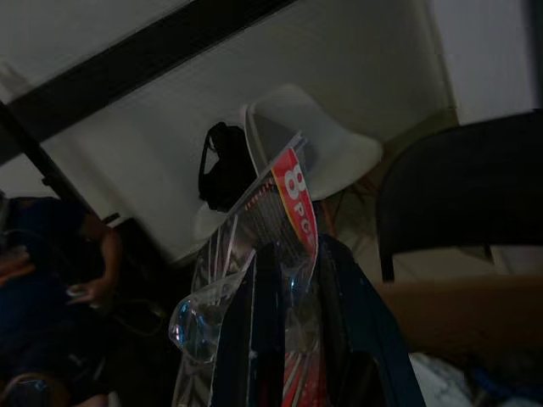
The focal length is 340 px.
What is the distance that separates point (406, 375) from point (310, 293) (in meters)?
0.033

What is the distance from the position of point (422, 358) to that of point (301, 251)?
1.558ft

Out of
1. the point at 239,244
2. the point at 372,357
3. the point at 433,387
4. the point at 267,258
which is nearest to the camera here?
the point at 372,357

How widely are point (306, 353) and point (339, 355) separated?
0.064 ft

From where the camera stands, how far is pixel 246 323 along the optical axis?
0.241 feet

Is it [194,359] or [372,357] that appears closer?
[372,357]

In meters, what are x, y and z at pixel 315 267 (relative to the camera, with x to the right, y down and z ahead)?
(0.012, 0.019, 0.096)

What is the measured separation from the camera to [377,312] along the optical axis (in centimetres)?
7.6

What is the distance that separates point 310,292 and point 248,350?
0.029 metres

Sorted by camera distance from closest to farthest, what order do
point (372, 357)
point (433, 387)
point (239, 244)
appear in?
point (372, 357), point (239, 244), point (433, 387)

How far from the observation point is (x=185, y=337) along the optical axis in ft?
0.387

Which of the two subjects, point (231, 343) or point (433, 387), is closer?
point (231, 343)

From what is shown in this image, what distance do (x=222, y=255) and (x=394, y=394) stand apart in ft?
0.266

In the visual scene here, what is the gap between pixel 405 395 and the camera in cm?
6.2

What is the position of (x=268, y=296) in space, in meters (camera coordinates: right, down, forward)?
(-0.001, 0.022, 0.079)

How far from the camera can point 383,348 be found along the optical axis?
0.068 metres

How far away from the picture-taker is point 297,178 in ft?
0.346

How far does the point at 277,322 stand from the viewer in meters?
0.073

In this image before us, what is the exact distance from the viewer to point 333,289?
81 mm

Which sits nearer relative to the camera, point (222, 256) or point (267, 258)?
point (267, 258)

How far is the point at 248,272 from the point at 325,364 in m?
0.028

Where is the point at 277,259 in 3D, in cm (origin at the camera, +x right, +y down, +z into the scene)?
(0.1, 1.6, 9.1)

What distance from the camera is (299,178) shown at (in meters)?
0.105
